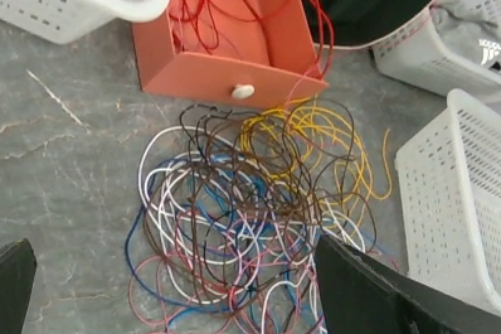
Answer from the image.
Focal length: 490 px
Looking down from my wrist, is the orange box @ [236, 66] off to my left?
no
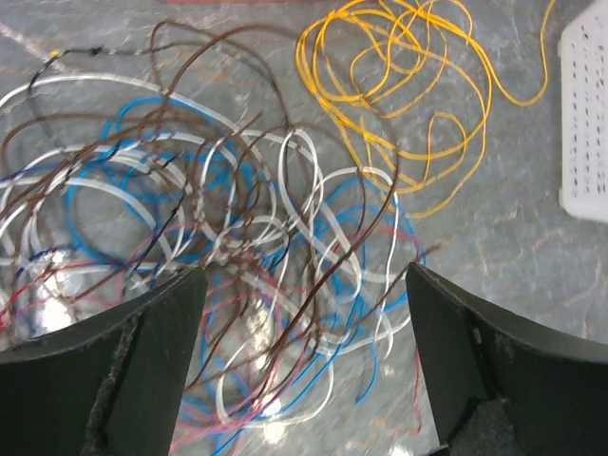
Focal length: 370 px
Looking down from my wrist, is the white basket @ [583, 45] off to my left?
no
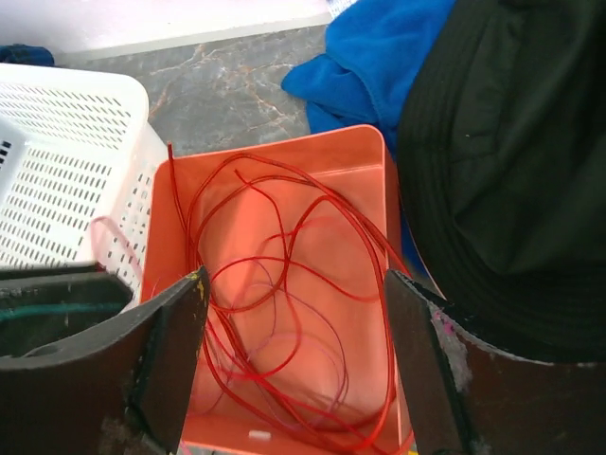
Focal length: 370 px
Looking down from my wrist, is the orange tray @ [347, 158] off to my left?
no
